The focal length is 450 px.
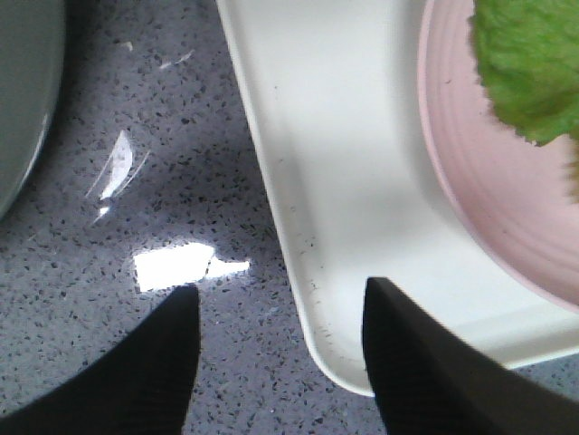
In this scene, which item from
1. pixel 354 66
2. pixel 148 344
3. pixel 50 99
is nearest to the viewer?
pixel 148 344

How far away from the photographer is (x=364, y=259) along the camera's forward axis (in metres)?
0.19

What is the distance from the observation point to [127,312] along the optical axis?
197 millimetres

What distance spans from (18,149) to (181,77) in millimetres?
67

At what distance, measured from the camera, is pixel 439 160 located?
16.2 centimetres

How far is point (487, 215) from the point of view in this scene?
17.7 cm

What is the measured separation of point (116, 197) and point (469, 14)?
161 mm

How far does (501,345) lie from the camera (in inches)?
7.51

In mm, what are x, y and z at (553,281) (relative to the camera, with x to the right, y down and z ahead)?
(110, 32, 179)

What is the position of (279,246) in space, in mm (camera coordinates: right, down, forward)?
(1, 20, 192)

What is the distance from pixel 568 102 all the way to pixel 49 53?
189 millimetres

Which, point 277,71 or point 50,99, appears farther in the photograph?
point 277,71

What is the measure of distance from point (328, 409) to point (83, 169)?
0.489 feet

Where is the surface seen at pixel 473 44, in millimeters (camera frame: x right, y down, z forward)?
(76, -60, 175)

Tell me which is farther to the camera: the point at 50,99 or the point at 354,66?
the point at 354,66

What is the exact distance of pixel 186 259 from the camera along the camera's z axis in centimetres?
19.4

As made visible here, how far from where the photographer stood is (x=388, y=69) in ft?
0.60

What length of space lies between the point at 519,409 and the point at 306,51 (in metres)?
0.15

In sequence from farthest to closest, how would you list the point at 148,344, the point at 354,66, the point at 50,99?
1. the point at 354,66
2. the point at 50,99
3. the point at 148,344

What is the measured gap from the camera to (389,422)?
0.331 feet

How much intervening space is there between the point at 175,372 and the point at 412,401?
0.158 feet

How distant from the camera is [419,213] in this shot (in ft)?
0.62

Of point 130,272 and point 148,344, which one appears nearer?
point 148,344
